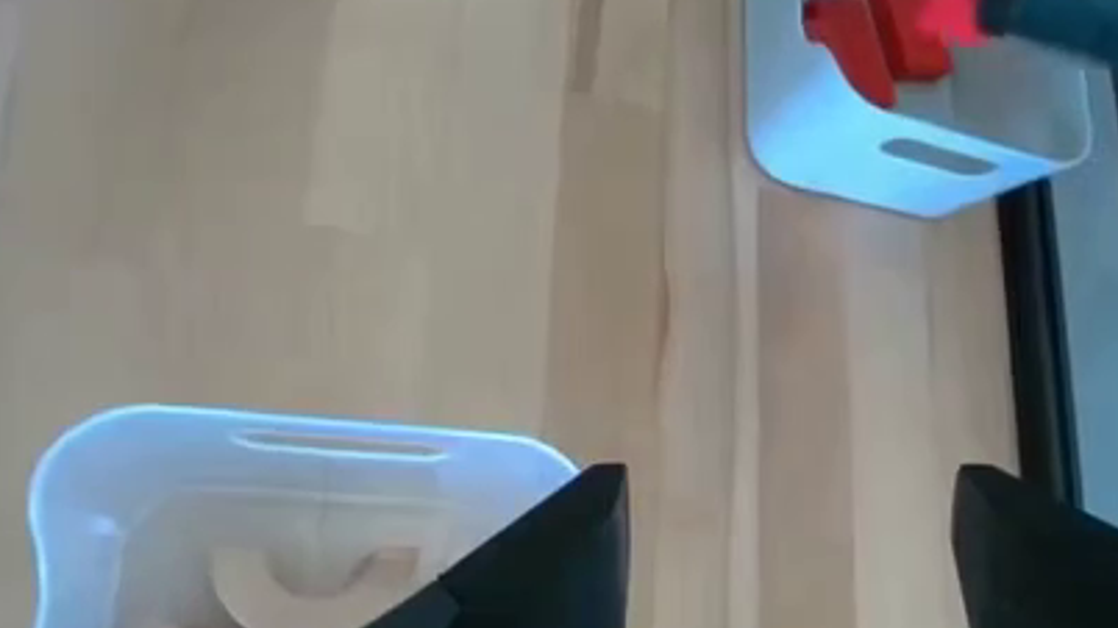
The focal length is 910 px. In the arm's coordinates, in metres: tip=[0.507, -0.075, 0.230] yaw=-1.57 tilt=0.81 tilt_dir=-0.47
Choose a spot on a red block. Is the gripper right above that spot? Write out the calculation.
Red block: at (919, 59)
Where the gripper would land: (428, 623)
Error right in the picture ~ 0.214 m
Error up in the picture ~ 0.282 m
Picture right, in the arm's axes = (cos(yaw), sin(yaw)) = (cos(-1.57), sin(-1.57)) = (0.001, -1.000)
Picture up, in the arm's axes = (-sin(yaw), cos(yaw)) = (1.000, 0.001)
Move = error right * picture right + error up * picture up = 0.214 * (0.001, -1.000) + 0.282 * (1.000, 0.001) = (0.282, -0.214) m
Target = tip + move = (0.507, -0.075) + (0.282, -0.214) = (0.789, -0.289) m
Length of the move = sqrt(0.282**2 + (-0.214)**2) = 0.354 m
Lined up (within 0.02 m)? 0.354 >= 0.02, so no
